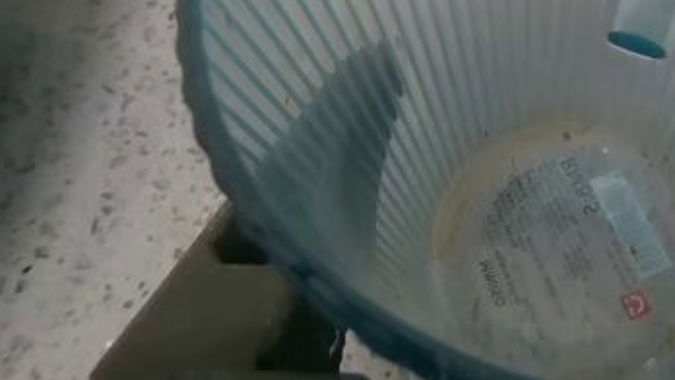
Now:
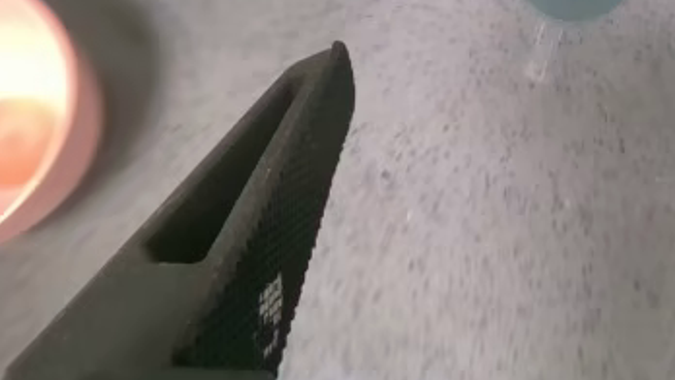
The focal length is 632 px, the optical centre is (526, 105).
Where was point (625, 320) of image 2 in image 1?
out of view
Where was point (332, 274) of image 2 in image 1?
out of view
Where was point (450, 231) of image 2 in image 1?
out of view
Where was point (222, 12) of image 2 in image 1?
out of view
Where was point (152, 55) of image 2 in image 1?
out of view
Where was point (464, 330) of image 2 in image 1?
out of view
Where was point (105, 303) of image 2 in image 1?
on the gripper
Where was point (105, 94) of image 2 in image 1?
out of view
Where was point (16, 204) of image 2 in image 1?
out of view
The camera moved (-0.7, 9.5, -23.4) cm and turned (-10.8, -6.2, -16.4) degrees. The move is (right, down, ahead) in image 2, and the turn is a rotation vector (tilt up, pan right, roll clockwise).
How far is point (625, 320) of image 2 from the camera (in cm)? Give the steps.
Match in image 1: out of view, so can't triangulate
Depth by eye ~ 35.5 cm
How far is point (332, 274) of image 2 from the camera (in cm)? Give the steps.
Match in image 1: out of view, so can't triangulate
Depth by eye ~ 35.2 cm
